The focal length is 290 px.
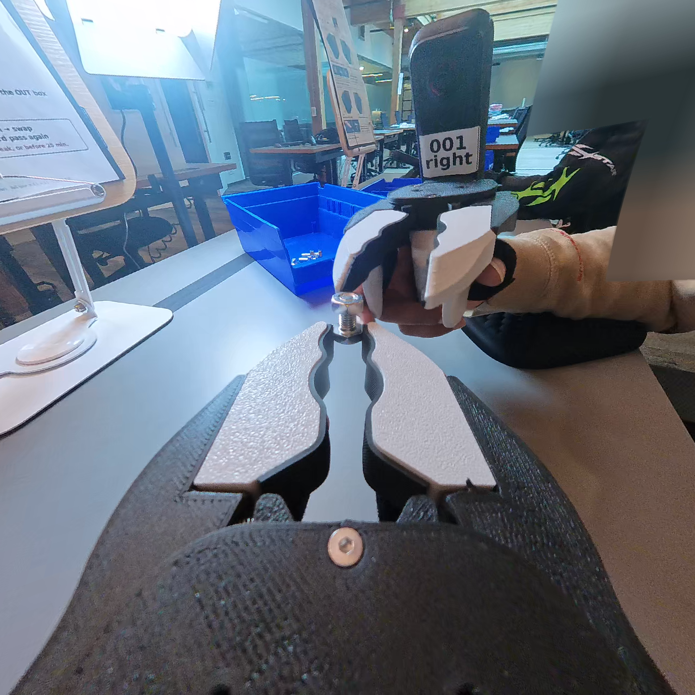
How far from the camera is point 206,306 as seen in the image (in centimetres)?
42.5

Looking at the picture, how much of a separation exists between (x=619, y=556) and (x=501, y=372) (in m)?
0.157

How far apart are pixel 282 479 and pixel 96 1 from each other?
0.736m

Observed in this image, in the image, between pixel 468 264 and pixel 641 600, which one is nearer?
pixel 468 264

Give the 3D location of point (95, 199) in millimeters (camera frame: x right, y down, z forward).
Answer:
(-271, -159, 313)

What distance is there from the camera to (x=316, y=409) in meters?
0.082

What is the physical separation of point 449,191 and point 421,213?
0.069 ft

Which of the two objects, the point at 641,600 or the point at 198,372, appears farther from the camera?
the point at 198,372

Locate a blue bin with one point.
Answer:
(263, 222)

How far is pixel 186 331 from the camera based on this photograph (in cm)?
37.5

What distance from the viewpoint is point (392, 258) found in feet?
0.660

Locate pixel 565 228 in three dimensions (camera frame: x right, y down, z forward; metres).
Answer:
(0.576, -0.314, 0.771)

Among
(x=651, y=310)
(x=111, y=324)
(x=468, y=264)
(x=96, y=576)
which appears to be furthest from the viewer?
(x=111, y=324)

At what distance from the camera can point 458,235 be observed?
140 millimetres

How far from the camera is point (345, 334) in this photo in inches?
5.14

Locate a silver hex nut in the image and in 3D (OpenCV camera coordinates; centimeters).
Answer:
[348,334], at (0.0, -0.6, 13.1)

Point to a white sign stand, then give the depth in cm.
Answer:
[75,331], 36.8 cm

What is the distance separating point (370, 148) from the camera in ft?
3.752

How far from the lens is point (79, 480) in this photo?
219 millimetres

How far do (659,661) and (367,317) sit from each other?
0.717 ft

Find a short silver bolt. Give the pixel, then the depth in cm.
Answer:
(346, 305), 12.4 cm
